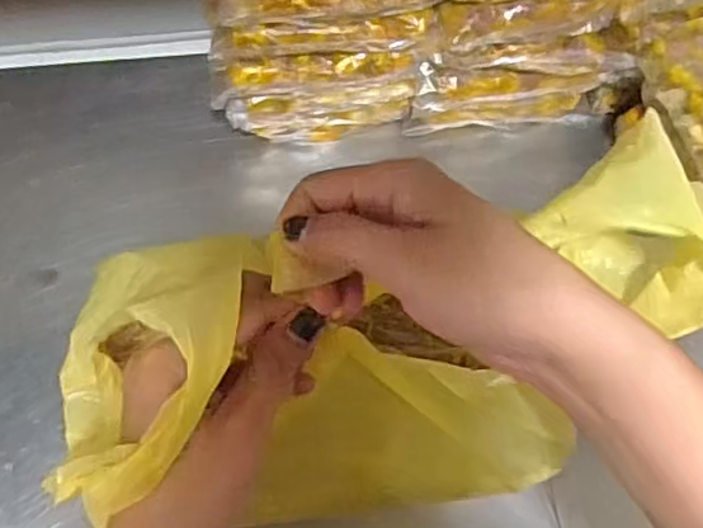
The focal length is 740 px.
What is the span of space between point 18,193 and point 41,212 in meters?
0.026

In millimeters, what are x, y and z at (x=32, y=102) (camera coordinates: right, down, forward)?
(-268, -137, 595)

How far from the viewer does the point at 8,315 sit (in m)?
0.567

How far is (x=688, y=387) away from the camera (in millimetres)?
252

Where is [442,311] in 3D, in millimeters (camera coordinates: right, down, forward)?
(29, 14, 248)

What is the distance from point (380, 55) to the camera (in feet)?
1.830

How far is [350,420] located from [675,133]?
1.164 feet

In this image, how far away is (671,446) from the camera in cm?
25.5

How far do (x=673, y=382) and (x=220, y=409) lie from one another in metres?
0.154

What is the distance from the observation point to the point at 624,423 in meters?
0.258

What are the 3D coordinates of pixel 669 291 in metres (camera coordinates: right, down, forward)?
(0.122, 0.009, 0.299)

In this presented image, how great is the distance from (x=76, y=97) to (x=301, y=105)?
0.633 ft

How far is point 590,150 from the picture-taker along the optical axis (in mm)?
690

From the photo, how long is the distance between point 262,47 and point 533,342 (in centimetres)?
35.8

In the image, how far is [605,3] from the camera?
573 millimetres

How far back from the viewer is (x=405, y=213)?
0.847ft

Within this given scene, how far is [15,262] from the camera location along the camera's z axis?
578 mm
